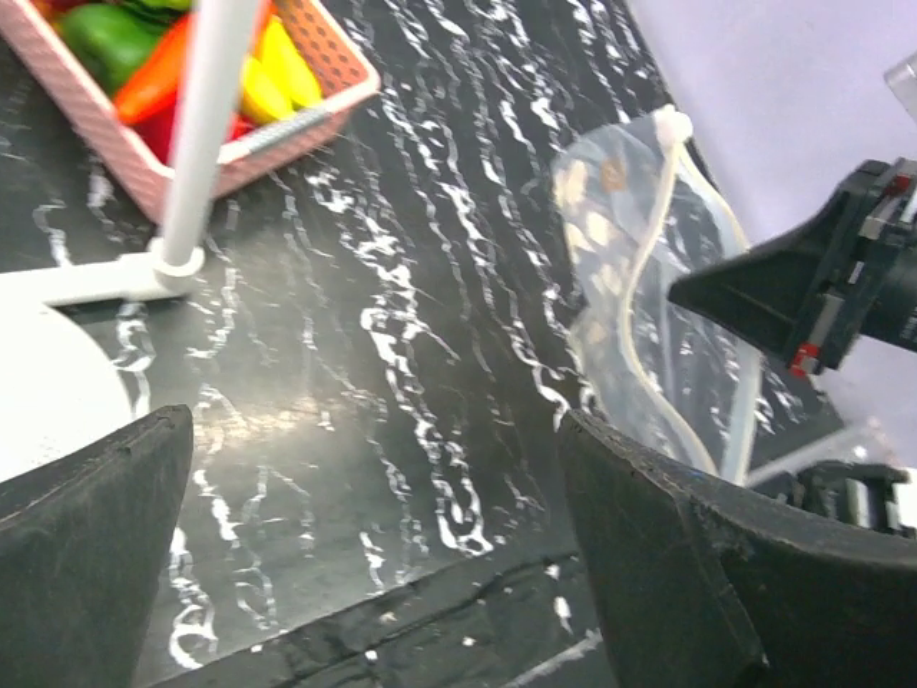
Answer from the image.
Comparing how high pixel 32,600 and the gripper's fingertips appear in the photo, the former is lower.
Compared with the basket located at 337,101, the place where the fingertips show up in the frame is lower.
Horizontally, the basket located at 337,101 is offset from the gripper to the left.
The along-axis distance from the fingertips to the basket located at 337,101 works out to 37.0cm.
